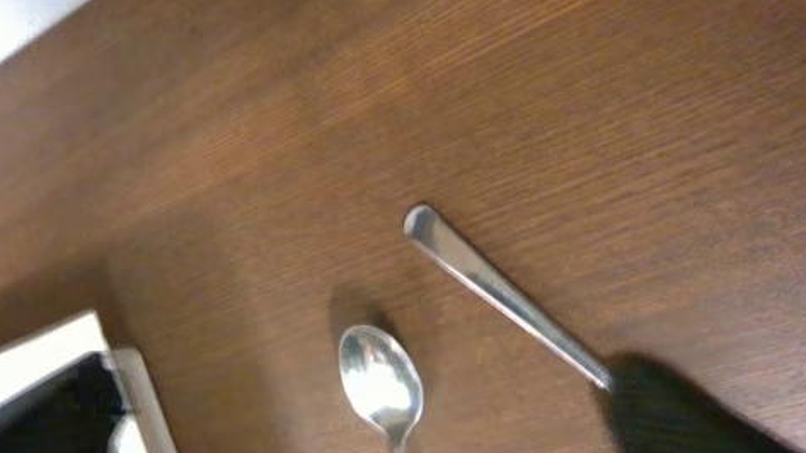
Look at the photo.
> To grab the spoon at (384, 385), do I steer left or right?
right
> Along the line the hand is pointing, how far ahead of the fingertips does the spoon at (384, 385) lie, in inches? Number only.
5.7
